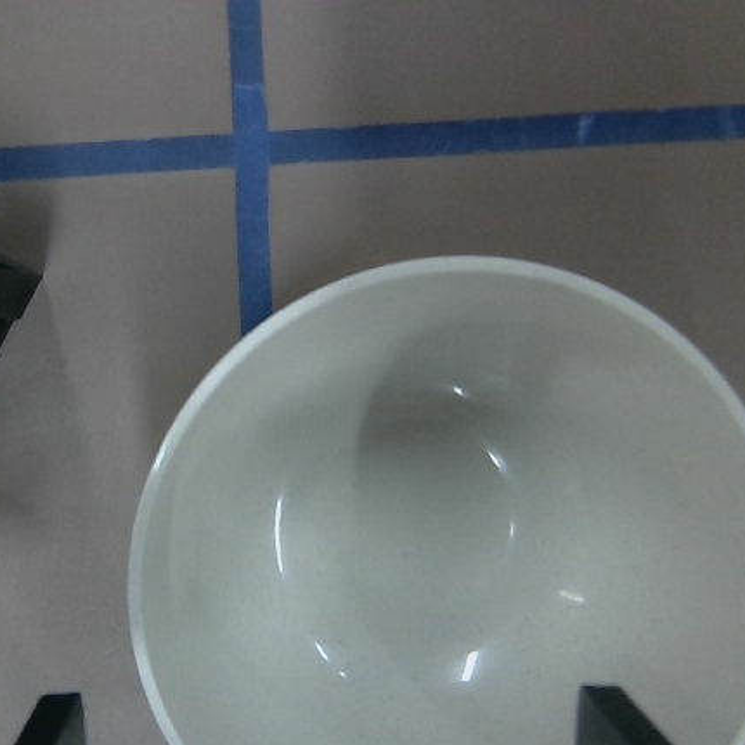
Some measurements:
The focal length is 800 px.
### Check whether the end effector's approach axis comes within 22 millimetres of the bowl located at (463,492).
1. Yes 2. No
2

### Compute the distance along the gripper's forward axis from the finger tips to the bowl located at (463,492).
1. 22 millimetres 2. 11 millimetres 3. 92 millimetres 4. 45 millimetres
3

